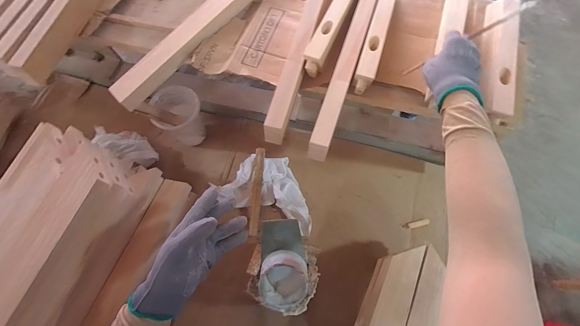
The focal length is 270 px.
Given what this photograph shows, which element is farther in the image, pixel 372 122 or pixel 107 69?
pixel 107 69

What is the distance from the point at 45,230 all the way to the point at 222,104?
475mm

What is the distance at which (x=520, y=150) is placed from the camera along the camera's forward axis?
59.86 inches

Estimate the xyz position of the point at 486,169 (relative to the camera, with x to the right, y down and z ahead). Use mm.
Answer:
(213, 7, 294)

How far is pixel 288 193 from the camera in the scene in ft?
2.249

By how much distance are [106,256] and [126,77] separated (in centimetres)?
32.2

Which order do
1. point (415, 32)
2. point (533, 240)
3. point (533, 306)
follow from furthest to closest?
point (533, 240) > point (415, 32) > point (533, 306)

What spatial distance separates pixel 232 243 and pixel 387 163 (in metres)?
0.464

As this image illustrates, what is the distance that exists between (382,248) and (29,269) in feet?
2.102

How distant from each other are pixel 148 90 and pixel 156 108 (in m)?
0.152

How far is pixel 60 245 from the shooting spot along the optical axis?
38.2 cm

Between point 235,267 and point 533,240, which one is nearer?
point 235,267

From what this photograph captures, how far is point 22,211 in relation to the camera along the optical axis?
1.301ft

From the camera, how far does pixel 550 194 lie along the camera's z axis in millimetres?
1437

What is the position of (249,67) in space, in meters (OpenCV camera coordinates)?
(-0.078, -0.183, 0.518)

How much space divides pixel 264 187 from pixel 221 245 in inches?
10.82

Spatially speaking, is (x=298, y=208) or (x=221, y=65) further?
(x=298, y=208)

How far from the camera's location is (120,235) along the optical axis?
47.8cm

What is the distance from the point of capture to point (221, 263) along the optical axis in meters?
0.662

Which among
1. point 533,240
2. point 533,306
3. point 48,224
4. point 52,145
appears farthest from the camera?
point 533,240

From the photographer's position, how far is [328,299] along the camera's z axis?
631 mm

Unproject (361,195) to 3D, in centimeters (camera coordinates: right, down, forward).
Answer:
(18.4, 8.3, 69.7)

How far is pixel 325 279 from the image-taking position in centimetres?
64.2
